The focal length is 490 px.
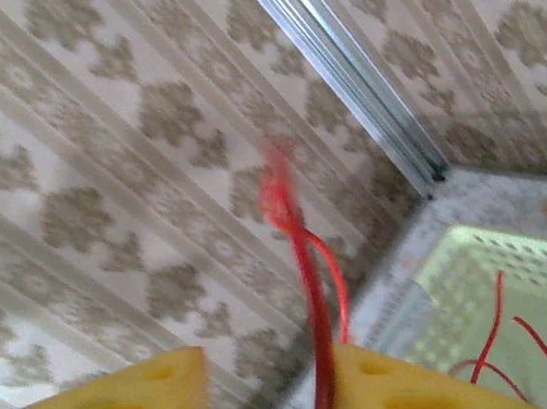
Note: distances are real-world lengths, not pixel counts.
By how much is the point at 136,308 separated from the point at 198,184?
0.481 ft

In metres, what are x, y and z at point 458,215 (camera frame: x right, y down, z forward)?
(0.202, 0.012, 0.546)

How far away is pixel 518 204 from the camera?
502 millimetres

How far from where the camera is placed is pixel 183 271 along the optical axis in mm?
537

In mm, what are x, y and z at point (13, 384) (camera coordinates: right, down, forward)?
(-253, 175, 474)

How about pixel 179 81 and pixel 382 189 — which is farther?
pixel 382 189

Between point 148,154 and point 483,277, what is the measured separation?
0.340m

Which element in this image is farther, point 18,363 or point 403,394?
point 18,363

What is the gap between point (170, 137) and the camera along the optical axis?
0.504 m

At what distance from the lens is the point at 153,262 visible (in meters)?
0.519

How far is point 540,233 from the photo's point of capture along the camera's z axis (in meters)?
0.464

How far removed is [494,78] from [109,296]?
435mm

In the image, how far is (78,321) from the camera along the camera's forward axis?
0.494 meters

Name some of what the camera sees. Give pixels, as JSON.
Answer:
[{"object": "red cable", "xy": [314, 283]}]

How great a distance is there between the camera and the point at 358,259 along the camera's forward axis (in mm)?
647

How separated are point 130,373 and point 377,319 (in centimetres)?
48.0

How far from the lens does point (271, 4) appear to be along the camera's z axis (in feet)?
1.705

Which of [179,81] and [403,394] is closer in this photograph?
[403,394]
